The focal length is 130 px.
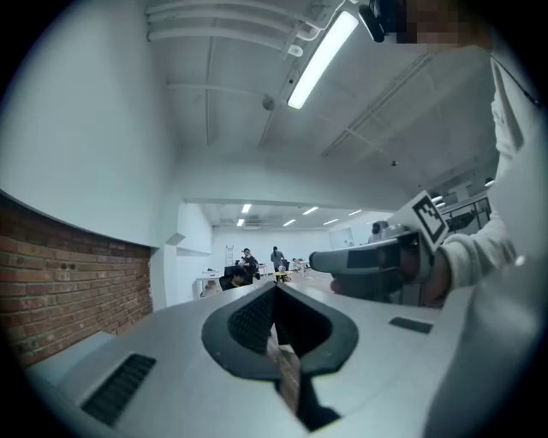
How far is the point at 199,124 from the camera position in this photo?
156.8 centimetres

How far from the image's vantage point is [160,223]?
1360 mm

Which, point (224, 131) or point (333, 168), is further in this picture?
point (333, 168)

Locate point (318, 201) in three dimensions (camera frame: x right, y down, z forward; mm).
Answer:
(904, -355, 2498)

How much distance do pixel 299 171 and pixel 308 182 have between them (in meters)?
0.297

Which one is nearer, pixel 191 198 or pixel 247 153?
pixel 191 198

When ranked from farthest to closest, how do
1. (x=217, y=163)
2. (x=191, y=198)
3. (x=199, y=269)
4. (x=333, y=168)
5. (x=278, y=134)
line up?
(x=199, y=269)
(x=333, y=168)
(x=278, y=134)
(x=217, y=163)
(x=191, y=198)

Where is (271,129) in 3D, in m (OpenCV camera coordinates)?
(-0.036, -1.685, 2.146)

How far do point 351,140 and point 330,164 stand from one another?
0.743m

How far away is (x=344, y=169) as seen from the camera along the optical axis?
3033 millimetres

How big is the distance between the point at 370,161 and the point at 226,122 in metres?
3.878

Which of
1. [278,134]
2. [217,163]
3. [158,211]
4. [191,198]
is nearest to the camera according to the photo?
[158,211]

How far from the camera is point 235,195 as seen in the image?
6.458 ft

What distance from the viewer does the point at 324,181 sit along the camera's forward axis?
8.786 feet

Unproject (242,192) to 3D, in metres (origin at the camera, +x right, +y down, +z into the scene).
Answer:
(-0.483, -0.421, 2.019)

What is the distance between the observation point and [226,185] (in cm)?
195.7

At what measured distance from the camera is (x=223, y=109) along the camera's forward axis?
1534mm

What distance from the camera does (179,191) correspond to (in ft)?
5.496

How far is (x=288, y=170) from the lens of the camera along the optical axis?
95.65 inches

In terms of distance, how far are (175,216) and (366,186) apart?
4.497 meters

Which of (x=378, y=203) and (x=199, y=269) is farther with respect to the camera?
(x=199, y=269)

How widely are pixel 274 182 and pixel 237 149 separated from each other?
0.934 metres

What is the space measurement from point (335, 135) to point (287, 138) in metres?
1.032
